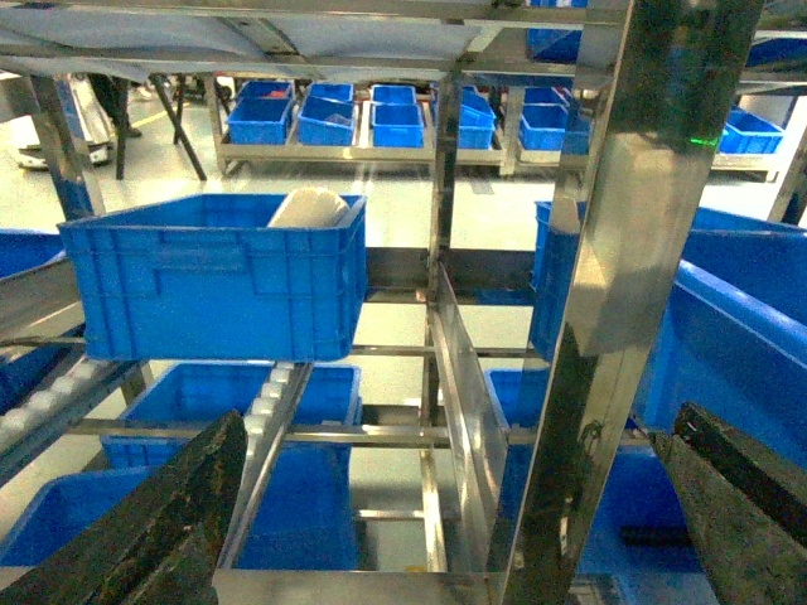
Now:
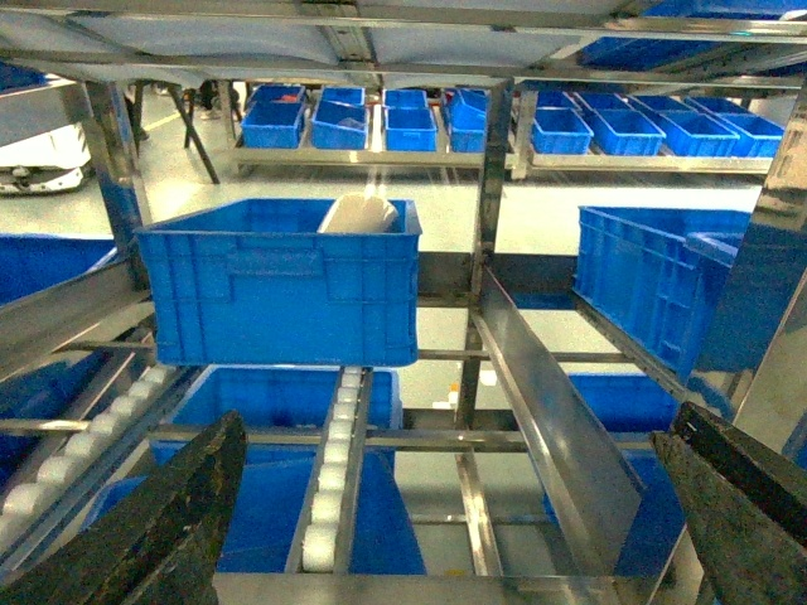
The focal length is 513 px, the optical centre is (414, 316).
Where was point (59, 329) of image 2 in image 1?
[3, 324]
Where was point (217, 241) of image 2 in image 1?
[140, 235]
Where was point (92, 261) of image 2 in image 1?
[49, 257]
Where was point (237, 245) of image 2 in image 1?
[160, 239]
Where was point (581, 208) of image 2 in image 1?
[537, 203]
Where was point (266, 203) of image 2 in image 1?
[220, 198]
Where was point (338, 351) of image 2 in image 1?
[265, 346]
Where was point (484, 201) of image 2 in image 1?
[438, 196]
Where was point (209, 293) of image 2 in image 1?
[135, 287]
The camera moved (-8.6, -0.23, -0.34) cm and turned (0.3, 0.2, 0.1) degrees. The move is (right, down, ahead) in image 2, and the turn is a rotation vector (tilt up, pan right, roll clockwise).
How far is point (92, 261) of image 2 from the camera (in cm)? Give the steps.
In image 1: (49, 257)
Lens distortion: small
Without the rotation = (49, 257) rotated by (-0.3, -0.2, -0.1) degrees = (46, 260)
Shift in x = 46 − 92 = -46 px
Pixels from centre = 46 − 414 = -368 px
Depth = (focal length × move right − pixels from centre × move ahead) ÷ shift = (513 × (-8.6) − (-368) × (-0.34)) ÷ (-46) = (-4411.8 − 125.12) ÷ (-46) = -4536.92 ÷ (-46) = 98.6 cm
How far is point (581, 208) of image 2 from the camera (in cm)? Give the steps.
In image 1: (537, 203)
Lens distortion: small
Without the rotation = (537, 203) rotated by (-0.3, -0.2, -0.1) degrees = (535, 206)
Shift in x = 535 − 581 = -46 px
Pixels from centre = 535 − 414 = 121 px
Depth = (focal length × move right − pixels from centre × move ahead) ÷ shift = (513 × (-8.6) − 121 × (-0.34)) ÷ (-46) = (-4411.8 − (-41.14)) ÷ (-46) = -4370.66 ÷ (-46) = 95.0 cm
